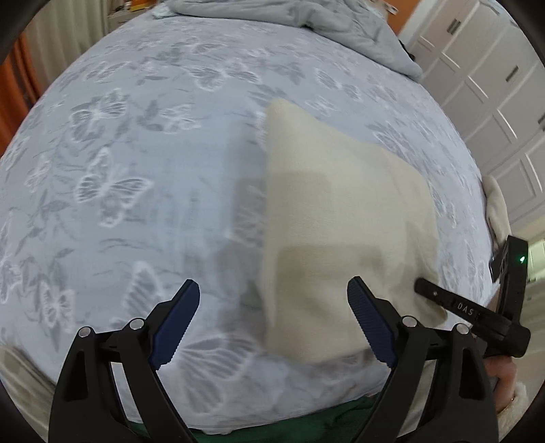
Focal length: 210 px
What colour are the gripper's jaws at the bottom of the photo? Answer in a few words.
Black.
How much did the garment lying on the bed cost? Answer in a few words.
Can't tell from the photo.
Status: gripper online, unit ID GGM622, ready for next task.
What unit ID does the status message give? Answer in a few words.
GGM622
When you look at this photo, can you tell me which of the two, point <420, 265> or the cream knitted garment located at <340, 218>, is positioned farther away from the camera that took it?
Of point <420, 265> and the cream knitted garment located at <340, 218>, the one farther from the camera is point <420, 265>.
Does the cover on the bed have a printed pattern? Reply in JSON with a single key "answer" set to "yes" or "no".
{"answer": "yes"}
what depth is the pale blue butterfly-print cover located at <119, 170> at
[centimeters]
The pale blue butterfly-print cover located at <119, 170> is at a depth of 21.0cm.
